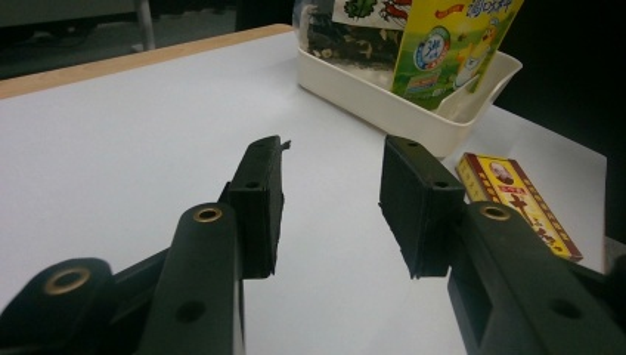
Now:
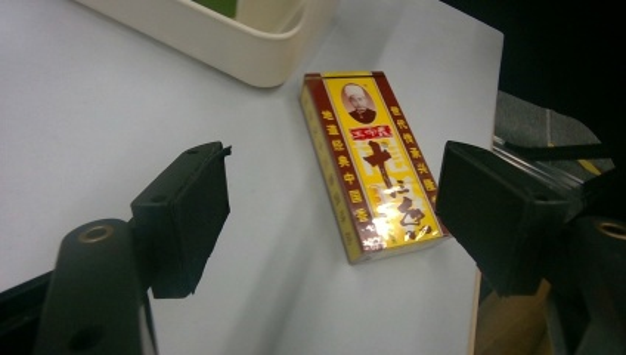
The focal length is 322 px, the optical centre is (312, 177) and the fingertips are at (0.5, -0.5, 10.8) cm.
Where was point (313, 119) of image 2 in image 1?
[470, 177]
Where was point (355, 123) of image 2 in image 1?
[500, 183]
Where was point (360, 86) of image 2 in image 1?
[501, 164]
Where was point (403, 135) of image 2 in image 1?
[534, 195]
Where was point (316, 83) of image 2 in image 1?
[473, 158]
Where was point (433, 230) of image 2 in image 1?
[563, 250]
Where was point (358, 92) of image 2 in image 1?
[500, 167]
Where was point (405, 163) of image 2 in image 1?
[537, 210]
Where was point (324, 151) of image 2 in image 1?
[479, 195]
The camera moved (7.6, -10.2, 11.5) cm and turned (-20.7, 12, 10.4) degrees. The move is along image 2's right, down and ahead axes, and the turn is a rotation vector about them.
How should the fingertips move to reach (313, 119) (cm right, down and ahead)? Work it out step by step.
Match in image 1: (470, 177)
Lens distortion: small
Without the rotation = (470, 177) rotated by (20.7, -12, -10.4) degrees = (389, 37)
Parallax in y = 37 - 119 = -82 px
Pixels from centre = 37 - 177 = -140 px
Depth = (focal length × move down - pixels from centre × move ahead) / parallax = (322 × (-10.2) - (-140) × 11.5) / (-82) = (-3284.4 - (-1610)) / (-82) = -1674.4 / (-82) = 20.4 cm
Right of the camera = (x - centre x) × depth / focal length = (313 - 312) × 20.4 / 322 = 0.1 cm
Down from the camera = (y - centre y) × depth / focal length = (119 - 177) × 20.4 / 322 = -3.7 cm
Offset = (right, down, depth) - fingertips = (0.1, -3.7, 20.4) - (0.5, -0.5, 10.8) = (-0.4, -3.2, 9.6) cm
Between the fingers? no
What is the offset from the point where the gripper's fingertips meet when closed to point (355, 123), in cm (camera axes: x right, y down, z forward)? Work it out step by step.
Match in image 1: (500, 183)
Lens distortion: small
Without the rotation = (500, 183) rotated by (20.7, -12, -10.4) degrees = (416, 39)
Parallax in y = 39 - 123 = -84 px
Pixels from centre = 39 - 177 = -138 px
Depth = (focal length × move down - pixels from centre × move ahead) / parallax = (322 × (-10.2) - (-138) × 11.5) / (-84) = (-3284.4 - (-1587)) / (-84) = -1697.4 / (-84) = 20.2 cm
Right of the camera = (x - centre x) × depth / focal length = (355 - 312) × 20.2 / 322 = 2.7 cm
Down from the camera = (y - centre y) × depth / focal length = (123 - 177) × 20.2 / 322 = -3.4 cm
Offset = (right, down, depth) - fingertips = (2.7, -3.4, 20.2) - (0.5, -0.5, 10.8) = (2.2, -2.9, 9.4) cm
Between the fingers? no
